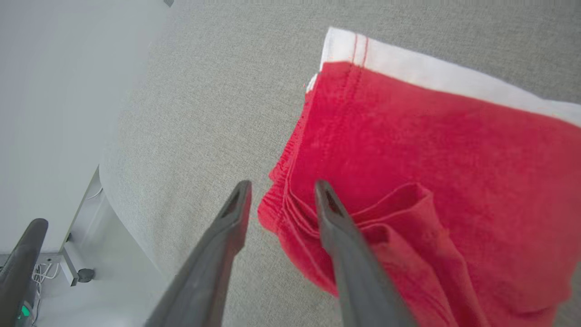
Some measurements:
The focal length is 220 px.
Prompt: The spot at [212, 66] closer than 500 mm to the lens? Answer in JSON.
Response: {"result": true}

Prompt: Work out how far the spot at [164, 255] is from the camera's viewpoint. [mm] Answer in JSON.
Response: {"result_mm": 247}

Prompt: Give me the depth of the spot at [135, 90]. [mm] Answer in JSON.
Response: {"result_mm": 364}

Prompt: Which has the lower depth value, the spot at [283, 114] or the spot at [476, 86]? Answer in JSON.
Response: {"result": "spot at [476, 86]"}

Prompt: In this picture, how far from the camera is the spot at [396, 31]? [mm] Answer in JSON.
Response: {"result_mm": 165}

